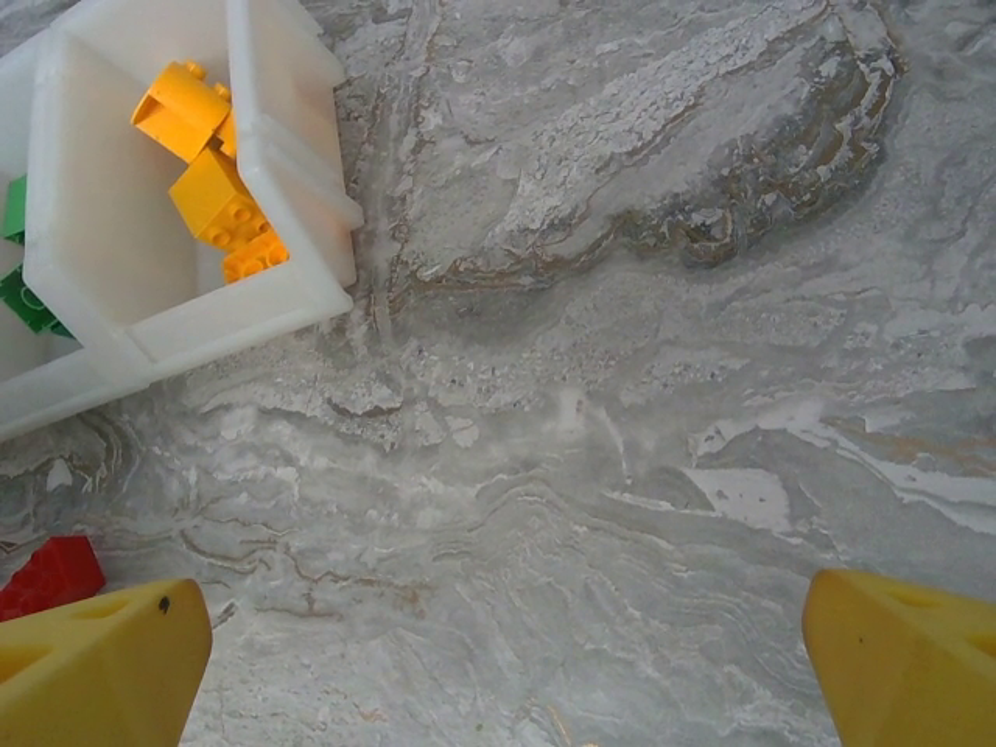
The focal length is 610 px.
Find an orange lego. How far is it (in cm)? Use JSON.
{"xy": [181, 112], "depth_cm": 29.5}
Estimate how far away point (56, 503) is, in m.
0.340
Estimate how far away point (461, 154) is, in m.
0.286
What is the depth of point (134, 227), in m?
0.302
